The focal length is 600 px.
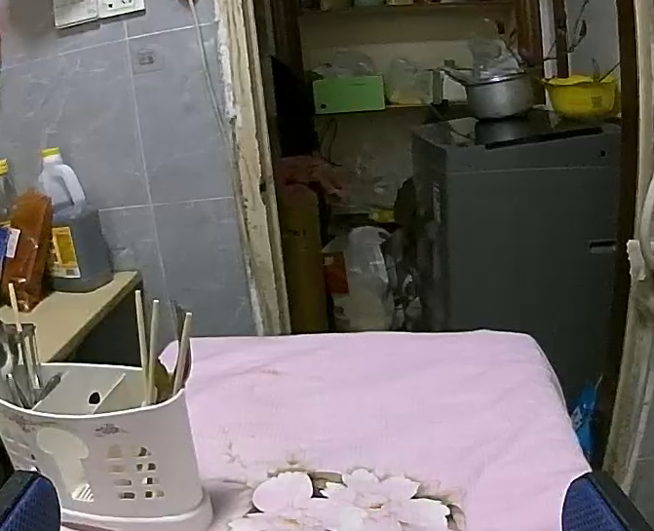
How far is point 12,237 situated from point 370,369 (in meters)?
0.674

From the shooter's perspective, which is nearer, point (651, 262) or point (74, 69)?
point (651, 262)

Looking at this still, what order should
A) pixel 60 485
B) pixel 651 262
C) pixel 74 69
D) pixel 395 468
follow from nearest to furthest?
pixel 60 485
pixel 395 468
pixel 651 262
pixel 74 69

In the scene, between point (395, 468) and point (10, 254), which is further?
point (10, 254)

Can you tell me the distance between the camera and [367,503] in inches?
18.50

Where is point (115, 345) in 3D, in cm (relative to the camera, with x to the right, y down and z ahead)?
(-41.6, 15.4, 112.4)

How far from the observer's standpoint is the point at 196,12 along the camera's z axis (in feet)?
3.015

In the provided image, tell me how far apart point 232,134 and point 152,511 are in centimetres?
69.3

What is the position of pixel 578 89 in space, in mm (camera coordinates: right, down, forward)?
(630, -448, 1369)

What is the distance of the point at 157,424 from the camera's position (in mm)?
410

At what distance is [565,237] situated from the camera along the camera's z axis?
1.371m

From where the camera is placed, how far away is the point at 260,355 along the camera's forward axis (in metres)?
0.706

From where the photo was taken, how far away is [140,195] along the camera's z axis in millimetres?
1031

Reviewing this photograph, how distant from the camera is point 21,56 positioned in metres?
0.955

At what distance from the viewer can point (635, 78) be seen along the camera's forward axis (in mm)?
945

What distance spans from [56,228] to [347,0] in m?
1.566

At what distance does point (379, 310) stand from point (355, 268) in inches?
6.72

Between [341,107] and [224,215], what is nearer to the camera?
[224,215]

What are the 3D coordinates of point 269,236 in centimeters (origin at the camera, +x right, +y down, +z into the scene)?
(-10.2, -5.2, 106.2)

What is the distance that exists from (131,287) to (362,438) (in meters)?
0.624

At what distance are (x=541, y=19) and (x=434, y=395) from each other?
5.928 ft

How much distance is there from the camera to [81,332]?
0.846 meters

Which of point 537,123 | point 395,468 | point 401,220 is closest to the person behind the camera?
point 395,468
